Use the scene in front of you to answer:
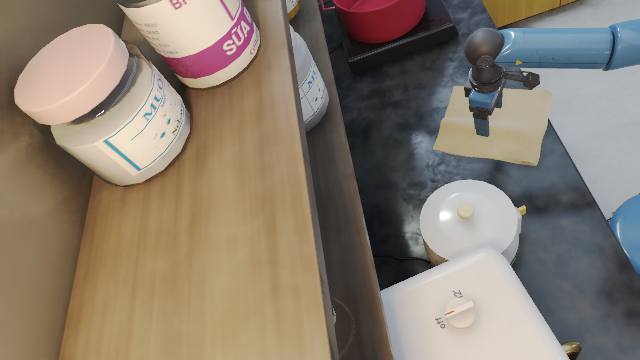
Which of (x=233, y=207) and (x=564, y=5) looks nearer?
(x=233, y=207)

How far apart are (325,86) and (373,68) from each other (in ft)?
2.584

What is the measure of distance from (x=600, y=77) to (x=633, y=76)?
12.8cm

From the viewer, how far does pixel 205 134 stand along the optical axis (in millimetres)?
400

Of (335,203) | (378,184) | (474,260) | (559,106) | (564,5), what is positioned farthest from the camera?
(564,5)

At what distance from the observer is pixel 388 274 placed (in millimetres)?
1071

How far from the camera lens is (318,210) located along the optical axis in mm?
598

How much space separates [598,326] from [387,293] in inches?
19.92

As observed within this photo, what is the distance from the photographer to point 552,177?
1.064 meters

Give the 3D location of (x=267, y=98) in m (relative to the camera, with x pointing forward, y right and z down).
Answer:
(0.398, -0.045, -0.070)

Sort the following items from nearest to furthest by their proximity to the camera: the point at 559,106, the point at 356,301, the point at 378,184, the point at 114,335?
the point at 114,335 < the point at 356,301 < the point at 378,184 < the point at 559,106

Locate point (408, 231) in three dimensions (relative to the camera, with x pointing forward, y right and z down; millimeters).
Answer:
(1111, 214, 124)

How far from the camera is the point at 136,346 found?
31.1 centimetres

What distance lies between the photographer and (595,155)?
6.345ft

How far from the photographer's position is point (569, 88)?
2143 mm

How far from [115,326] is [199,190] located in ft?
0.376

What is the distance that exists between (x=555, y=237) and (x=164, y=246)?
90.0cm

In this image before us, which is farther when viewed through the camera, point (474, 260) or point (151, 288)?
point (474, 260)

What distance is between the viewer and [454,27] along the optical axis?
134.8 centimetres

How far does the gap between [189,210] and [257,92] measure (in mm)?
121

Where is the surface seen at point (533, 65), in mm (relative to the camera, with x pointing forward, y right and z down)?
(870, 404, -216)

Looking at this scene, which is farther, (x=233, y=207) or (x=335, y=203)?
(x=335, y=203)

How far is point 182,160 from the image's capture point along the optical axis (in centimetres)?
39.2
